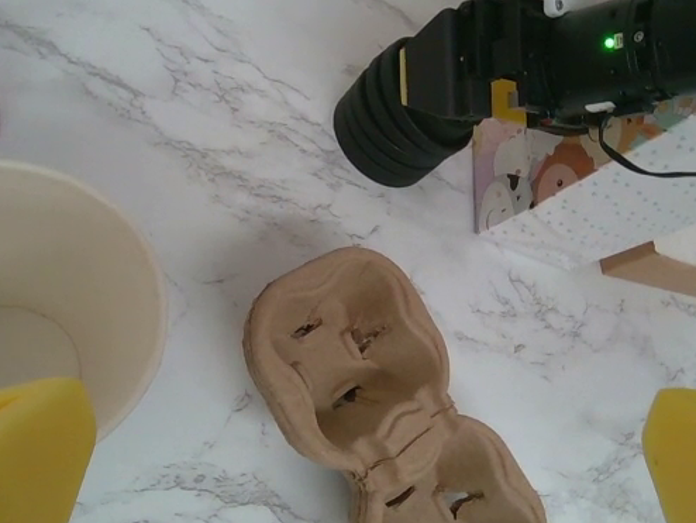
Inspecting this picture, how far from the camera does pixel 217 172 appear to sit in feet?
1.165

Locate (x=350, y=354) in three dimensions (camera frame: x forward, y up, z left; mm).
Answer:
(334, -56, -1)

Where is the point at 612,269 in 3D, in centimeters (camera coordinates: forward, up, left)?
(51.0, -0.8, -24.8)

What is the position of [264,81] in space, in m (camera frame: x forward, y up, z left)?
(0.399, 0.131, 0.061)

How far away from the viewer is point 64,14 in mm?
340

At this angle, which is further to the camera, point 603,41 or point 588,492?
point 588,492

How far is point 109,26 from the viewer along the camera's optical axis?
35.3cm

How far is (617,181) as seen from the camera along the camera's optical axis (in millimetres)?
365

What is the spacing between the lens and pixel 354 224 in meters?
0.393

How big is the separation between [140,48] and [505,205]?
0.287 metres

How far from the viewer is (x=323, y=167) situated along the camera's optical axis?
0.397m

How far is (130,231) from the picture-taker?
17.1cm

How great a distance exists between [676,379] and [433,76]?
400 millimetres

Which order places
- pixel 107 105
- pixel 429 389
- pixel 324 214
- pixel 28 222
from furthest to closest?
pixel 324 214 → pixel 107 105 → pixel 429 389 → pixel 28 222

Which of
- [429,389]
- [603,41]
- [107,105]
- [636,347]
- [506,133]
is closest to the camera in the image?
[603,41]

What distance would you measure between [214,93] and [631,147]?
27.4 centimetres

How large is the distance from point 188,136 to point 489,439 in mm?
260

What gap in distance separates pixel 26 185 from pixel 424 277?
0.291 meters

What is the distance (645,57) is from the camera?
25.3 centimetres

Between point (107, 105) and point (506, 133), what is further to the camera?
point (506, 133)

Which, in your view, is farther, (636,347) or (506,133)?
(636,347)

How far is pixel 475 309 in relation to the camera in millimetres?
421

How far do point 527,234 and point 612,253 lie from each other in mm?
77
